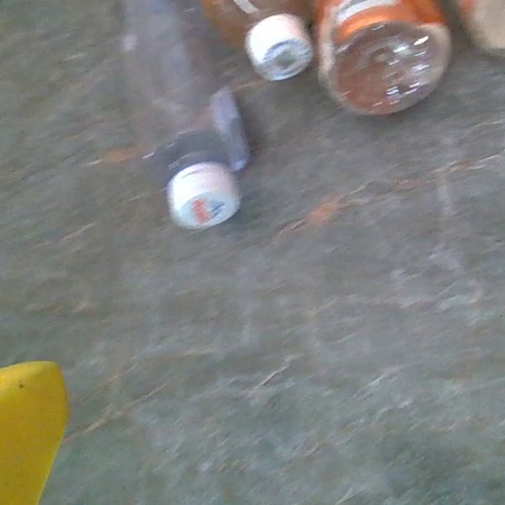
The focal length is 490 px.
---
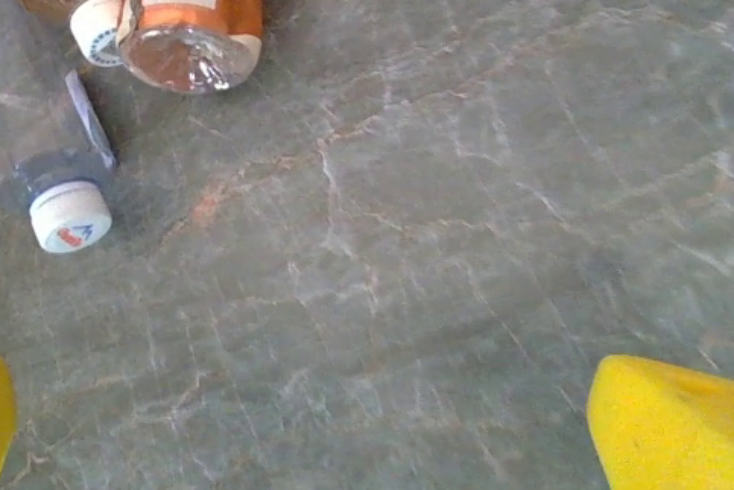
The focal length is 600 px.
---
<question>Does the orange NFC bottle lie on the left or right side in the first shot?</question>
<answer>Right.</answer>
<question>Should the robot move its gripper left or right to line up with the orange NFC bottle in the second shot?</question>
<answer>Left.</answer>
